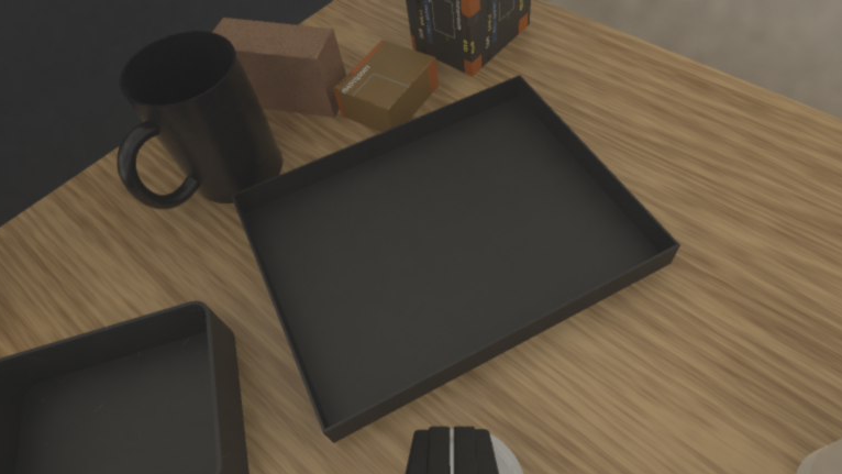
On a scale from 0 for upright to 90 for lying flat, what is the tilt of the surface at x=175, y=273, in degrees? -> 90
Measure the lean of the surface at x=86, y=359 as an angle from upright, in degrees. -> 0
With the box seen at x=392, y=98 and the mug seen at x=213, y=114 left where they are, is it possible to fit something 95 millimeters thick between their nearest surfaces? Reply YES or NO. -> NO.
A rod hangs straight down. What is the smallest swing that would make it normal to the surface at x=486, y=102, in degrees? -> 89
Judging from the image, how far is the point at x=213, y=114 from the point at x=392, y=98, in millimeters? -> 124
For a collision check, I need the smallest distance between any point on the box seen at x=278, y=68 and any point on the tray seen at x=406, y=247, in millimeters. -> 55
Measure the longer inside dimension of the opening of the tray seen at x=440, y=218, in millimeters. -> 223
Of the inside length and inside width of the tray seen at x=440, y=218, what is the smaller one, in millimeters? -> 176
